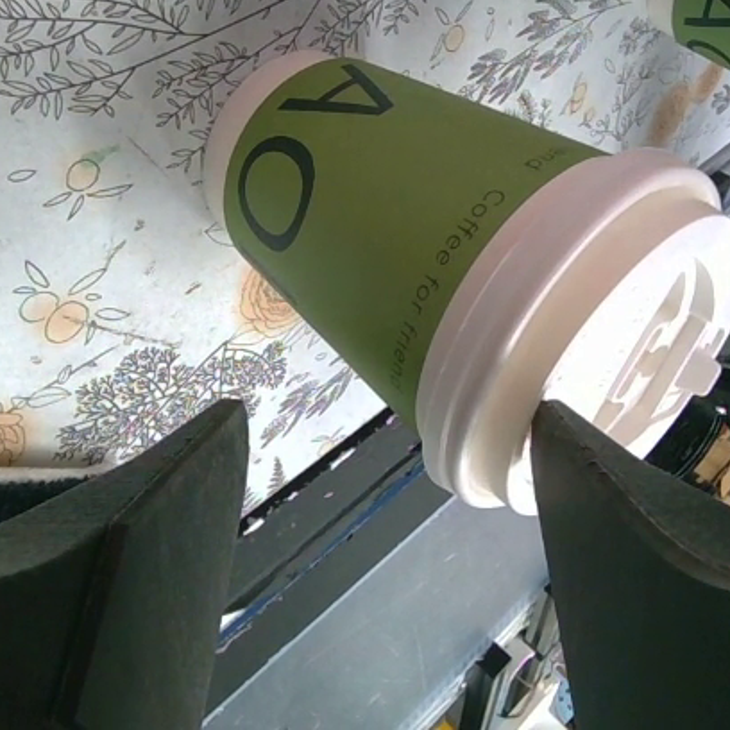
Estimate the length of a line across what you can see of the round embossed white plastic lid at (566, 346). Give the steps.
Real span ≈ 8.2 cm
Endpoints: (436, 481), (717, 192)
Span in pixels = √((717 − 436)² + (481 − 192)²) = 403 px
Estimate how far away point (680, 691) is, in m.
0.072
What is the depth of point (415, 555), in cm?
48.1
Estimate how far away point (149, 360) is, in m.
0.232
